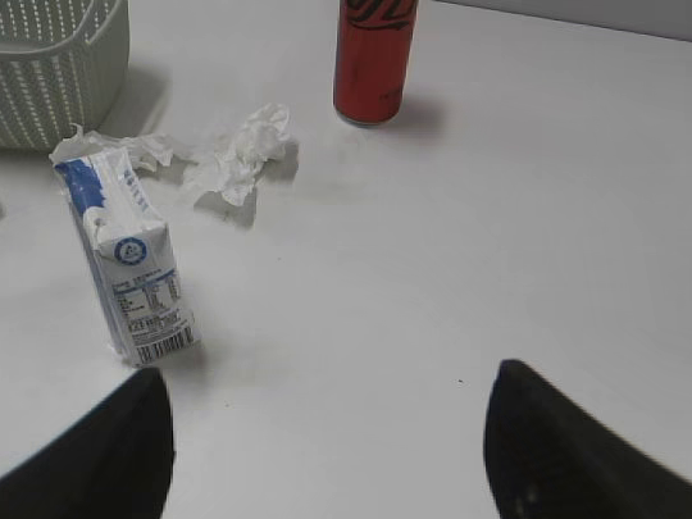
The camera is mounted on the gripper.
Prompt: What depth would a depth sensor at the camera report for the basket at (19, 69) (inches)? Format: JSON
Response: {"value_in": 15.7}

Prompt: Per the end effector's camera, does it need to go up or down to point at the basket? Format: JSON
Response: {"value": "up"}

